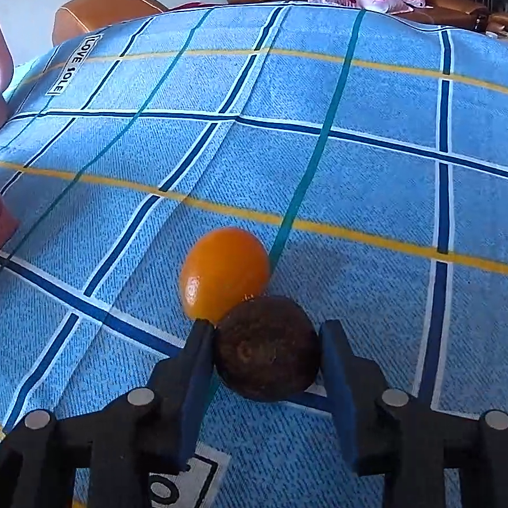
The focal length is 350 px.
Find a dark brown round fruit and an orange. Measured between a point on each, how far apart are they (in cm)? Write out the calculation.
Dark brown round fruit: at (267, 344), depth ≈ 10.9 cm
Orange: at (226, 269), depth ≈ 12.9 cm
Gap in the image plane ≈ 2.7 cm
Depth gap = 12.9 - 10.9 = 2.0 cm
Distance = √(gap in the image plane² + depth gap²) = √(2.7² + 2.0²) = 3.4 cm
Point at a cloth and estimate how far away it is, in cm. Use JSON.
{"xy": [453, 193], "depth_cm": 17.5}
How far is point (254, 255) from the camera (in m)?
0.13
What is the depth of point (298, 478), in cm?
9.8
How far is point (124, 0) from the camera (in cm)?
92.5
